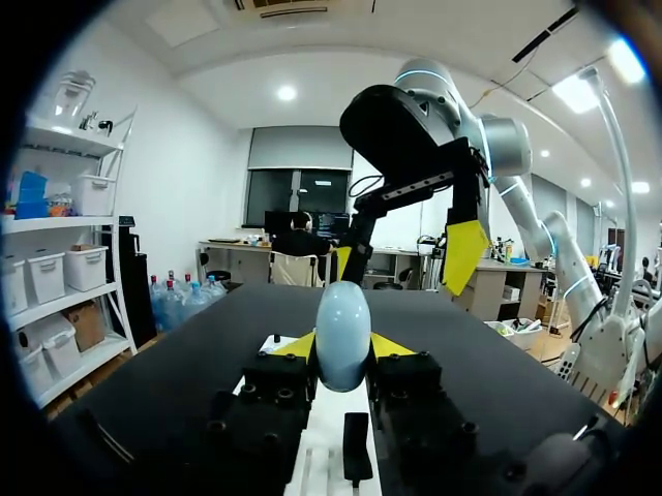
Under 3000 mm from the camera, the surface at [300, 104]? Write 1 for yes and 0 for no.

1

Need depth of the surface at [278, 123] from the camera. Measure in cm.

Depth: 269.6 cm.

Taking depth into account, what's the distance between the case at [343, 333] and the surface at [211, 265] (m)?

Around 3.091 m, point to point.

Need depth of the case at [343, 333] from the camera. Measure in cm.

About 9.0 cm.

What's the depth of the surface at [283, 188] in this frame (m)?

Estimated at 3.080 m.

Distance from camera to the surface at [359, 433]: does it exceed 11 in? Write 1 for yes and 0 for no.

0

